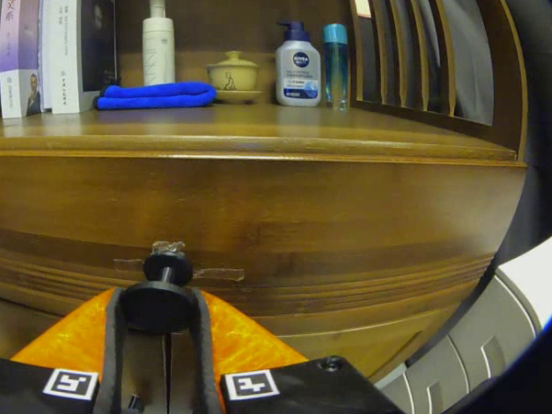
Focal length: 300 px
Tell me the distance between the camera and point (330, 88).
~409mm

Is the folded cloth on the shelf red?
No, the folded cloth is bright blue.

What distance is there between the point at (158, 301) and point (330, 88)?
~400mm

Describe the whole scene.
A gripper with black and orange parts reaches toward the front of a brown wooden cabinet, with a dark round knob between its fingers. Books, a folded cloth, a lidded cup and several bottles sit on the shelf above. A pale, panelled piece of furniture stands at the lower right.

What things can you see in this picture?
There are books, a folded cloth, a white pump bottle, a lidded cup on a saucer, a Nivea bottle, a blue-green bottle, a wooden cabinet, a dark round knob and a gripper with orange parts.

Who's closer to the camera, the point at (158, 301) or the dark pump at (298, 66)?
The point at (158, 301)

